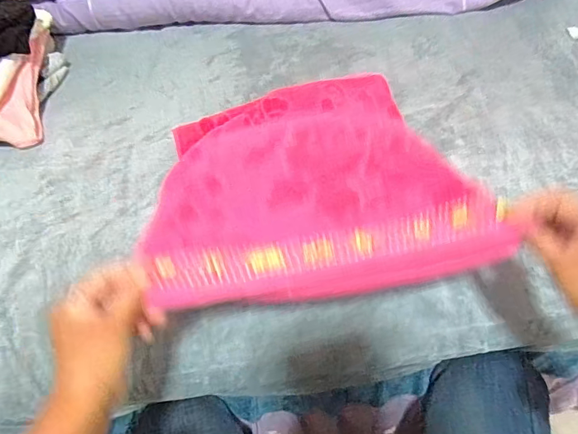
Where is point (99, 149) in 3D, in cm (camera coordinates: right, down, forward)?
(-29.7, -10.4, 72.3)

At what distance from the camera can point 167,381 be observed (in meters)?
0.498

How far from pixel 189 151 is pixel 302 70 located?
0.985 ft

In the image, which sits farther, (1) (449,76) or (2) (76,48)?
(2) (76,48)

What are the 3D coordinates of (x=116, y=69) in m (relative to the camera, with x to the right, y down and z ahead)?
(-0.323, -0.275, 0.873)

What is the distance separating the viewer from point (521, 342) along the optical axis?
48.6 cm

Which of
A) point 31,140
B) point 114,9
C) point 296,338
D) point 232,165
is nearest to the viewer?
point 296,338

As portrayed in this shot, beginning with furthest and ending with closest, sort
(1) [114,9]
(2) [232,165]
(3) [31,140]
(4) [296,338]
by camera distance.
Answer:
(1) [114,9], (3) [31,140], (2) [232,165], (4) [296,338]

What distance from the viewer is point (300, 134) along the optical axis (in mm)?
601

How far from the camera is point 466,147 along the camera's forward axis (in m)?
0.656

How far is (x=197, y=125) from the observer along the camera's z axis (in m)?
0.687

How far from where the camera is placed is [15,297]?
0.550 metres

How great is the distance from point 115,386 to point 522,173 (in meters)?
0.576

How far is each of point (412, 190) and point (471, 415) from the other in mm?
285

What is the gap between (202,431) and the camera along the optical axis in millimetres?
530

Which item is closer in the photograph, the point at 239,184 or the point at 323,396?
the point at 239,184

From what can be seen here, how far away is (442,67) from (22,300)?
2.439 feet

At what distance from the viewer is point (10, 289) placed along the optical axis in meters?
0.560

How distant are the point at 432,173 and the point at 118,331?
34.0cm

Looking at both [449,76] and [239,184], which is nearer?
[239,184]

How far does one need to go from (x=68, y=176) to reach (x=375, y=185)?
1.552 feet

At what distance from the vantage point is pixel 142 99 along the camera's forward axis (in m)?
0.807

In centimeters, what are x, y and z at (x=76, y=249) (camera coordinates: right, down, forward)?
(-27.8, 4.5, 59.5)
